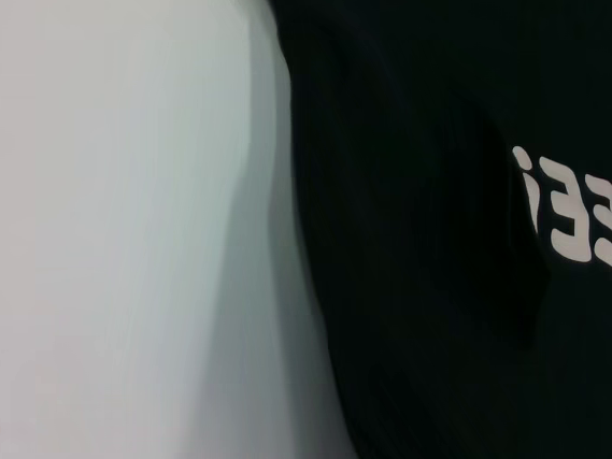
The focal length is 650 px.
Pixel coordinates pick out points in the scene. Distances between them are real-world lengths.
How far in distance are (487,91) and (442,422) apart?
6.61 inches

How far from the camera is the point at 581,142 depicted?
361 millimetres

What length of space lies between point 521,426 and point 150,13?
7.72 inches

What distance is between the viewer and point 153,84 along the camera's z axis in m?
0.204

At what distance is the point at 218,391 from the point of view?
7.28 inches

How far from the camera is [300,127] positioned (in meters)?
0.234

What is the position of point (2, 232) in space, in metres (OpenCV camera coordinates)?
(-0.075, 0.001, 0.163)

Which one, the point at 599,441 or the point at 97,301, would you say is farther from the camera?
the point at 599,441

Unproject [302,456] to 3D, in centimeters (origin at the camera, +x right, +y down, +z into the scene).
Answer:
(-0.1, 6.7, 19.5)

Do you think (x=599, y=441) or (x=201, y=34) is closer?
(x=201, y=34)

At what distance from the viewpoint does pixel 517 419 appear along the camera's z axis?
24.5 centimetres

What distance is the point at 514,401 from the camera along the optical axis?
0.810ft

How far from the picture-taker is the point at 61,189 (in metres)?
0.175

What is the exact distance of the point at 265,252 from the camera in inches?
8.28

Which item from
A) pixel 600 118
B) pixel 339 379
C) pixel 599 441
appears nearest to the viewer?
pixel 339 379

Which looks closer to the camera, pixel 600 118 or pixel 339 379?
pixel 339 379

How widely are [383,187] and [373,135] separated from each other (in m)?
0.020

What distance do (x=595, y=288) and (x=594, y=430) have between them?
0.233 feet

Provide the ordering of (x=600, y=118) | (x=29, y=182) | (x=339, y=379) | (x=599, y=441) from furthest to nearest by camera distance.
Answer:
(x=600, y=118) → (x=599, y=441) → (x=339, y=379) → (x=29, y=182)

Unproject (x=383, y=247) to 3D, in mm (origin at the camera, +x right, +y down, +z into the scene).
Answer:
(27, 6, 227)

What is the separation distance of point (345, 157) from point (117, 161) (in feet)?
0.265

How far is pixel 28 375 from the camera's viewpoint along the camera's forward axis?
15.6 centimetres

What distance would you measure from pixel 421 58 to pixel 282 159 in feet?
0.317
